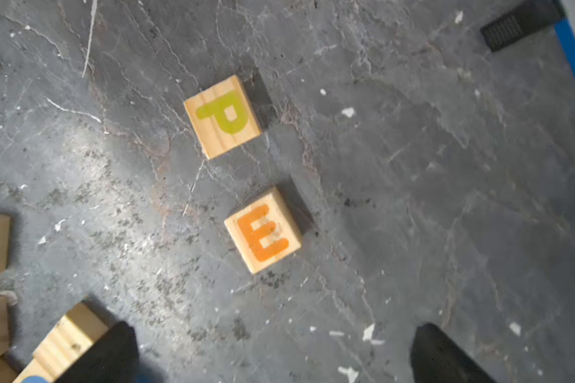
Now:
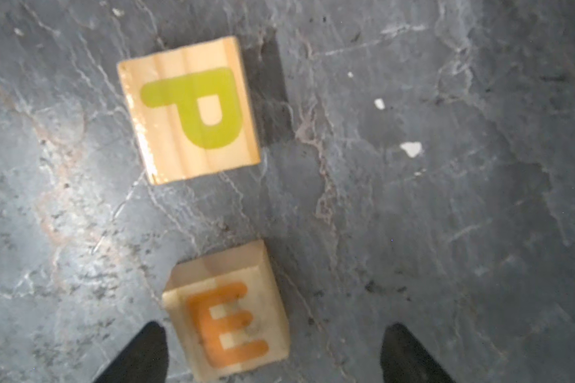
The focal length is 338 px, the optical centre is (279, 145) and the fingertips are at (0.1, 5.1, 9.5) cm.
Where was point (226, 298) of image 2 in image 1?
[258, 216]
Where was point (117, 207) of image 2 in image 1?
[192, 184]
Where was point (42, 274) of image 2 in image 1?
[157, 235]
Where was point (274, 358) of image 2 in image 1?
[293, 249]
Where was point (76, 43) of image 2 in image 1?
[160, 101]
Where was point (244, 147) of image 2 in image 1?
[250, 128]
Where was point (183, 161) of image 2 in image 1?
[221, 143]
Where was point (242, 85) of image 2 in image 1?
[244, 96]
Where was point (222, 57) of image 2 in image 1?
[231, 85]
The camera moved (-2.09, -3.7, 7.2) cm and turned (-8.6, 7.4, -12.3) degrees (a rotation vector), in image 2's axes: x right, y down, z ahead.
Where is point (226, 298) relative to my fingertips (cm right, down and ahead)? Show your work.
In image 1: (258, 216)
Lens distortion: small
Without the rotation = (258, 216) rotated by (8.6, -7.4, 12.3) degrees = (205, 155)
Disparity in y = 155 − 298 = -143 px
Pixels from centre = 155 − 145 = 10 px
Depth = (focal length × move down − pixels from centre × move ahead) / disparity = (338 × (-3.7) − 10 × 7.2) / (-143) = (-1250.6 − 72) / (-143) = -1322.6 / (-143) = 9.2 cm
Right of the camera ≈ -1.4 cm
Down from the camera ≈ 3.9 cm
From the fingertips = (right, down, depth) − fingertips = (-1.4, 3.9, 9.2) − (0.1, 5.1, 9.5) = (-1.5, -1.2, -0.3) cm
Between the fingers? maybe
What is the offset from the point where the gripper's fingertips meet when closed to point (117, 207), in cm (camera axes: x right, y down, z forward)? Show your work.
In image 1: (192, 184)
Lens distortion: small
Without the rotation = (192, 184) rotated by (8.6, -7.4, 12.3) degrees = (143, 109)
Disparity in y = 109 − 207 = -98 px
Pixels from centre = 109 − 145 = -36 px
Depth = (focal length × move down − pixels from centre × move ahead) / disparity = (338 × (-3.7) − (-36) × 7.2) / (-98) = (-1250.6 − (-259.2)) / (-98) = -991.4 / (-98) = 10.1 cm
Right of the camera ≈ -4.9 cm
Down from the camera ≈ 1.7 cm
From the fingertips = (right, down, depth) − fingertips = (-4.9, 1.7, 10.1) − (0.1, 5.1, 9.5) = (-5.0, -3.4, 0.6) cm
Between the fingers? no
